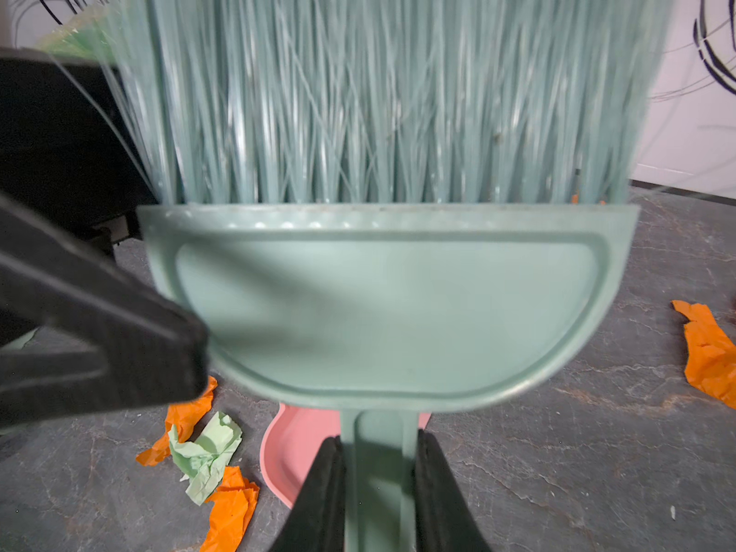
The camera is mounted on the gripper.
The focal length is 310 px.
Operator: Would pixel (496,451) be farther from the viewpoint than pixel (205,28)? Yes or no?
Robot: yes
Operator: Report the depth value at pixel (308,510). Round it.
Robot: 0.07m
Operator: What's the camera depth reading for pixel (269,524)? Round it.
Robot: 0.29m
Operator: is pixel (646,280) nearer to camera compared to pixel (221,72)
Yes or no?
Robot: no
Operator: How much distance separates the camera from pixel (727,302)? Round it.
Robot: 0.33m
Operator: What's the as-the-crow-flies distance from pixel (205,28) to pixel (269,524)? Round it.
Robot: 0.35m
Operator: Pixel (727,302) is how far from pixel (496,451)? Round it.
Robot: 0.31m
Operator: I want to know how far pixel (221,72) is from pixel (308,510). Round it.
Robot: 0.09m
